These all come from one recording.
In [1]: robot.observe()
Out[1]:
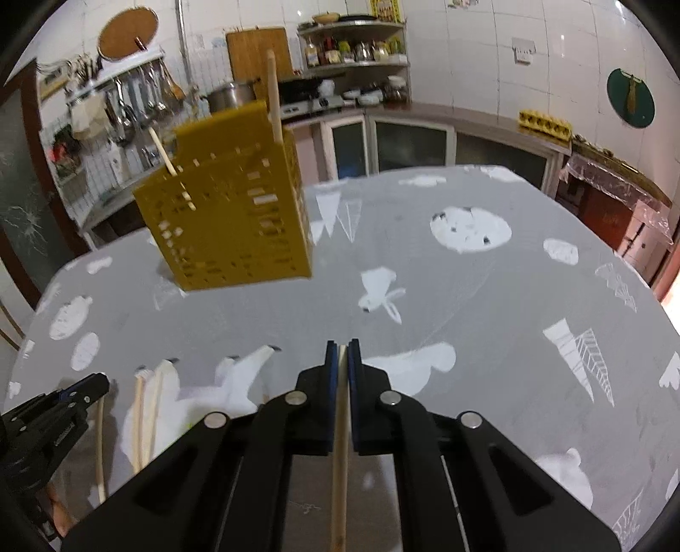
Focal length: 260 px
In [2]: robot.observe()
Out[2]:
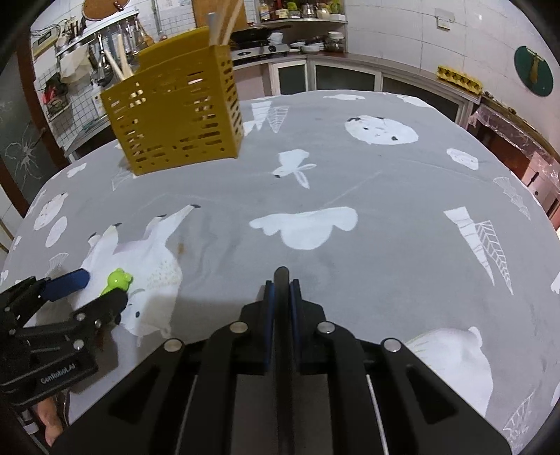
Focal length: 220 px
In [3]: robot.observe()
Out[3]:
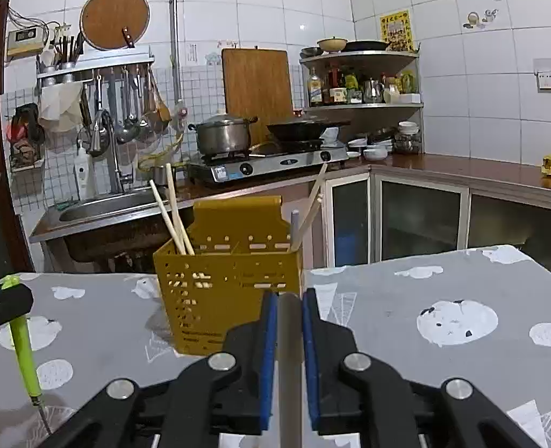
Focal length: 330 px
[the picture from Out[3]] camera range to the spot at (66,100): 1181 millimeters.
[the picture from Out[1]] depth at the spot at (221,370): 183 millimeters.
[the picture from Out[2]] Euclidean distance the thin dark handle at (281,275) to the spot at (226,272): 37 millimeters.
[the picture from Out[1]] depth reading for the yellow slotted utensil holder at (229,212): 204 millimeters.
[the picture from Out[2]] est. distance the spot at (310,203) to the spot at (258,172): 67 millimeters.
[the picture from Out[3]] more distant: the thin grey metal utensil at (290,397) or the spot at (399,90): The spot at (399,90).
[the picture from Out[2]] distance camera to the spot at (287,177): 195 millimeters.
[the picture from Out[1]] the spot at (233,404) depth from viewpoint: 161 millimeters.
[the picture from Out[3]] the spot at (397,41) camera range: 1841 millimeters.
